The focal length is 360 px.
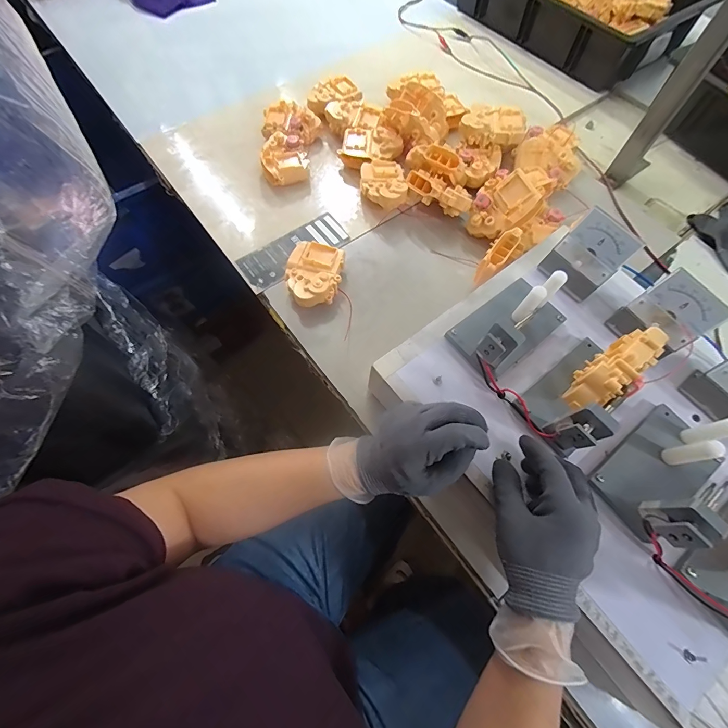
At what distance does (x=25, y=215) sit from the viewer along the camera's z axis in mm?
397

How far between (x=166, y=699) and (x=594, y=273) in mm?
477

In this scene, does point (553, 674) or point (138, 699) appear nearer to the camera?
point (138, 699)

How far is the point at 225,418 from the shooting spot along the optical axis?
800 mm

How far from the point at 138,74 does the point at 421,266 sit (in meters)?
1.114

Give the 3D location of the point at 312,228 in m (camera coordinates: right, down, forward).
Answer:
(-0.080, -0.210, 0.562)

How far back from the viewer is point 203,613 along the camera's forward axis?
0.215m

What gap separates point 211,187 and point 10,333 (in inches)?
16.72

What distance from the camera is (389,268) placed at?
52.5 centimetres

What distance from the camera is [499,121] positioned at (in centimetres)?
58.5

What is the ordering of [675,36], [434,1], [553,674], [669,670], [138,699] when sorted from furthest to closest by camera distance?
[434,1]
[675,36]
[669,670]
[553,674]
[138,699]

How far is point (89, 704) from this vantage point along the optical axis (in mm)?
150

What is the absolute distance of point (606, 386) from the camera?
295mm

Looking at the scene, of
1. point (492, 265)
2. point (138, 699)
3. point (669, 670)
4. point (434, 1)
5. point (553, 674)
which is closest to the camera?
point (138, 699)

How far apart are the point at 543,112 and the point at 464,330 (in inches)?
23.82

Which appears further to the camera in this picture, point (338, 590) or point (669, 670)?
point (338, 590)

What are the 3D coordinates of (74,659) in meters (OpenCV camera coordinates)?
(-0.127, 0.130, 0.159)

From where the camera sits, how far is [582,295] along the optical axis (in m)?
0.418

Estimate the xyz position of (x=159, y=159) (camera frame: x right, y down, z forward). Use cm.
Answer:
(-35.6, -35.5, 62.9)

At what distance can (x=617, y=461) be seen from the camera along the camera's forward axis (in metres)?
0.342

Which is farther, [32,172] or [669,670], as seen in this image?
[32,172]

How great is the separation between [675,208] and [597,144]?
0.181 m

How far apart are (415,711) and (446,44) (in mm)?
1168
